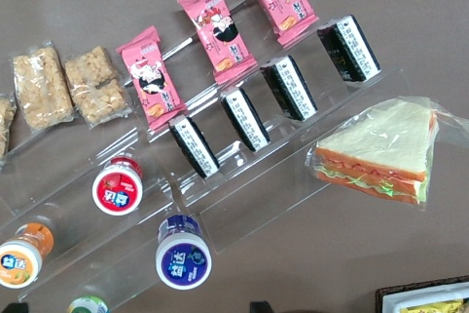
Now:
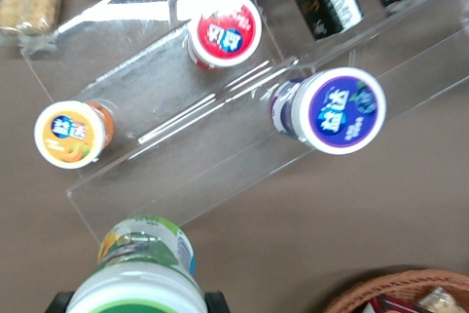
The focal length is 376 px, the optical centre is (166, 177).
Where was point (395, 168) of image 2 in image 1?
[284, 238]
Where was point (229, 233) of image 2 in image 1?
[159, 295]
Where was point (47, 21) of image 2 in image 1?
out of view
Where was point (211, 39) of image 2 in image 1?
[107, 199]
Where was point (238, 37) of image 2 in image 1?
[126, 197]
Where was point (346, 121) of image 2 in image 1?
[187, 270]
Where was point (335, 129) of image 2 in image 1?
[180, 275]
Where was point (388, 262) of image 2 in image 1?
[286, 309]
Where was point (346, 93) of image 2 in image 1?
[184, 254]
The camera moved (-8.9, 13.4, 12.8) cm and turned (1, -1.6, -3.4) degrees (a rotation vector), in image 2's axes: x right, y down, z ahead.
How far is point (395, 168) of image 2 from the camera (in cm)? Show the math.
Same point in image 1: (284, 238)
Lens distortion: small
With the camera's turn undone = (284, 238) rotated by (-1, 1.6, 3.4) degrees = (292, 253)
Shift in x = 292 − 395 = -103 px
Pixels from centre = 292 − 166 = 126 px
Depth = (focal length × move right − pixels from centre × move ahead) / shift = (376 × (-8.9) − 126 × 12.8) / (-103) = (-3346.4 − 1612.8) / (-103) = -4959.2 / (-103) = 48.1 cm
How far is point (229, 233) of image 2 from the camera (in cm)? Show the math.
Same point in image 1: (159, 295)
Lens distortion: small
With the camera's turn undone = (159, 295) rotated by (-1, 1.6, 3.4) degrees = (162, 302)
Shift in y = 302 − 233 = 69 px
Pixels from centre = 302 − 177 = 125 px
Depth = (focal length × move down − pixels from centre × move ahead) / shift = (376 × 13.4 − 125 × 12.8) / 69 = (5038.4 − 1600) / 69 = 3438.4 / 69 = 49.8 cm
